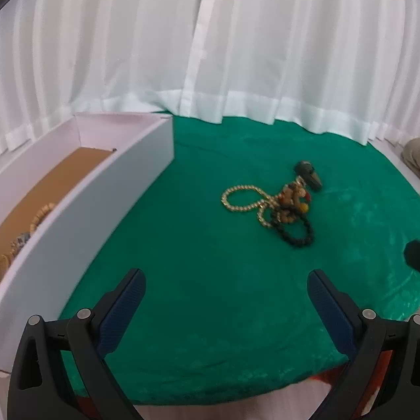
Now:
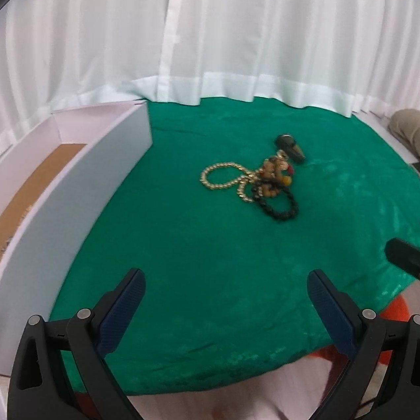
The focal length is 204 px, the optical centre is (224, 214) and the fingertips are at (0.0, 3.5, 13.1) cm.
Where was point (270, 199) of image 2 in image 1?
[287, 225]
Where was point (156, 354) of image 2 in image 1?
[168, 368]
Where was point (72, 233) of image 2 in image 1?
[89, 241]
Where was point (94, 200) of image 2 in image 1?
[114, 210]
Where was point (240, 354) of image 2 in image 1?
[251, 373]
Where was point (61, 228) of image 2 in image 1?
[79, 235]
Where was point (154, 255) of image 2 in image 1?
[171, 270]
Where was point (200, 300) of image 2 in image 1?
[215, 319]
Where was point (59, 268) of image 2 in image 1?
[72, 274]
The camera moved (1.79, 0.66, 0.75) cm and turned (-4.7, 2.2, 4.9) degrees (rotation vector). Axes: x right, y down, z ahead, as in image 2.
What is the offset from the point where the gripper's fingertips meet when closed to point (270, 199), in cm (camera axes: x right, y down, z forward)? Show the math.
In image 1: (287, 225)
Lens distortion: small
With the camera's turn undone = (287, 225) rotated by (4.7, -2.2, -4.9) degrees = (279, 203)
Shift in x = 279 − 270 = 9 px, too small to triangulate
Estimated depth ≈ 30.9 cm
Right of the camera = (x − centre x) × depth / focal length = (270 − 224) × 30.9 / 204 = 7.0 cm
Down from the camera = (y − centre y) × depth / focal length = (199 − 214) × 30.9 / 204 = -2.3 cm
Offset = (right, down, depth) − fingertips = (7.0, -2.3, 30.9) − (0.0, 3.5, 13.1) = (7.0, -5.8, 17.8) cm
Between the fingers? no
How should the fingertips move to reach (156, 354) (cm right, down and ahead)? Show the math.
In image 1: (168, 368)
Lens distortion: too large to triangulate
Estimated depth ≈ 16.1 cm
Right of the camera ≈ -6.9 cm
Down from the camera ≈ 14.2 cm
Offset = (right, down, depth) − fingertips = (-6.9, 14.2, 16.1) − (0.0, 3.5, 13.1) = (-6.9, 10.7, 3.0) cm
Between the fingers? no
